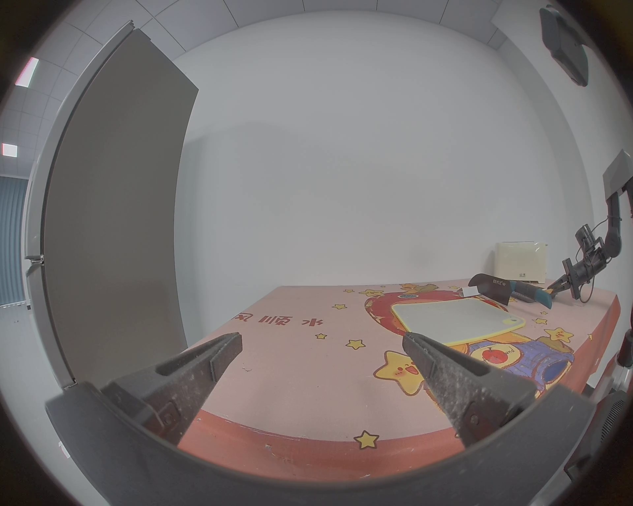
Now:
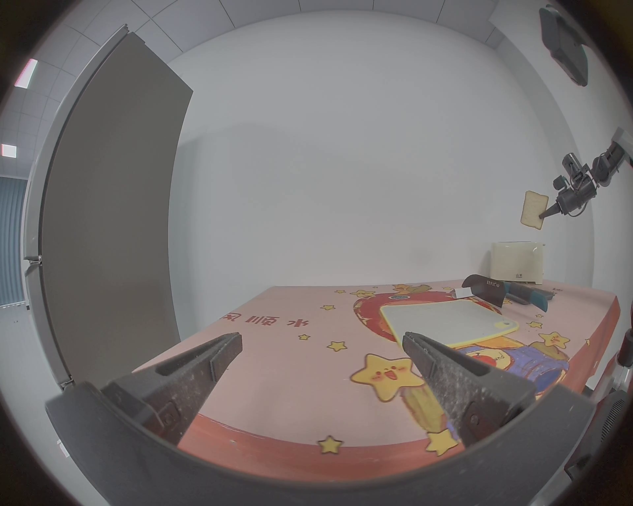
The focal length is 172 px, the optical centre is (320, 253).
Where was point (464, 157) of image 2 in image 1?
[468, 159]
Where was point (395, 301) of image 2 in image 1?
[405, 300]
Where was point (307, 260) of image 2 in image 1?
[315, 259]
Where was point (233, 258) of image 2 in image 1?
[239, 257]
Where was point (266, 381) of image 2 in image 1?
[291, 382]
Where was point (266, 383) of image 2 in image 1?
[291, 383]
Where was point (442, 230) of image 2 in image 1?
[447, 231]
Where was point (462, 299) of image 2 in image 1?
[469, 297]
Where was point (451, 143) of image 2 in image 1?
[456, 144]
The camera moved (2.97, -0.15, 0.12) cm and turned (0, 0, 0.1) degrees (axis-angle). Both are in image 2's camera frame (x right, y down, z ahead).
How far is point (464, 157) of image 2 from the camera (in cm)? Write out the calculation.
Match in image 1: (468, 159)
Lens distortion: too large to triangulate
Depth by eye ≈ 60.7 cm
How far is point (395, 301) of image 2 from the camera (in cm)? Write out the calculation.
Match in image 1: (405, 300)
Lens distortion: too large to triangulate
Depth by eye ≈ 44.4 cm
